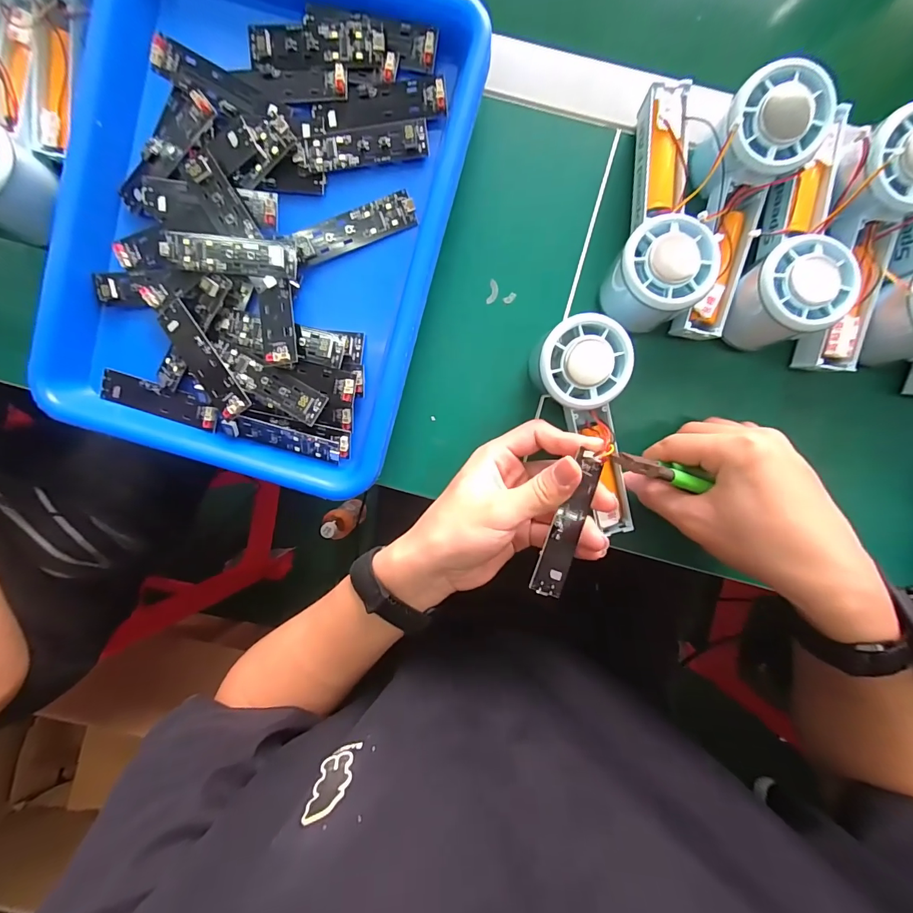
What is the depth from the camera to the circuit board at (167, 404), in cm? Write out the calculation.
Edges: (101, 382), (219, 419)
Physical size parallel to the image plane: about 9.2 cm
Apparent size = sqrt((219 - 101)^2 + (419 - 382)^2) = 124 px
Focal length: about 410 px
Depth = focal length * physical size / apparent size = 410 * 9.2 / 124 = 30.4 cm
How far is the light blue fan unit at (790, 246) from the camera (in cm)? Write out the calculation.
Edges: (848, 105), (765, 347)
Physical size parallel to the image plane: about 17.1 cm
Apparent size = sqrt((848 - 765)^2 + (347 - 105)^2) = 256 px
Depth = focal length * physical size / apparent size = 410 * 17.1 / 256 = 27.4 cm
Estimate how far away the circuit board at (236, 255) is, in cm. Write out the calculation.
Edges: (158, 249), (298, 261)
Physical size parallel to the image plane: about 9.7 cm
Apparent size = sqrt((298 - 158)^2 + (261 - 249)^2) = 141 px
Depth = focal length * physical size / apparent size = 410 * 9.7 / 141 = 28.2 cm
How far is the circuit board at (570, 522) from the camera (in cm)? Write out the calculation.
Edges: (594, 455), (542, 596)
Physical size parallel to the image plane: about 9.1 cm
Apparent size = sqrt((594 - 542)^2 + (596 - 455)^2) = 150 px
Depth = focal length * physical size / apparent size = 410 * 9.1 / 150 = 24.9 cm
